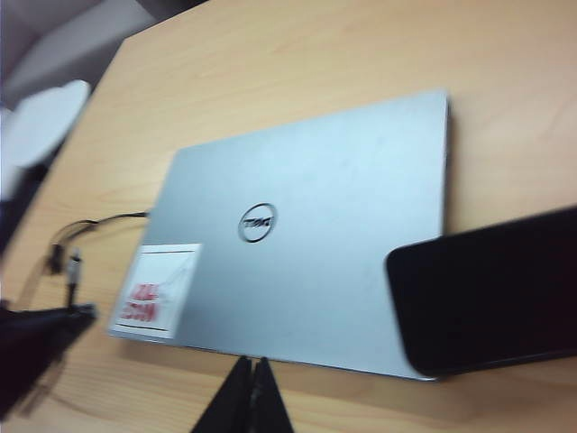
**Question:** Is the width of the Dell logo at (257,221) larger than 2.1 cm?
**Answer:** yep

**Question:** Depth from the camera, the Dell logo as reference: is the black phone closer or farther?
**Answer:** closer

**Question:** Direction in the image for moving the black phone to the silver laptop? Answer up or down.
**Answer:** up

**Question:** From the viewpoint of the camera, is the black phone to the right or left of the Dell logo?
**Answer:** right

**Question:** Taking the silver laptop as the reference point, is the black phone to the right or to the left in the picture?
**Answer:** right

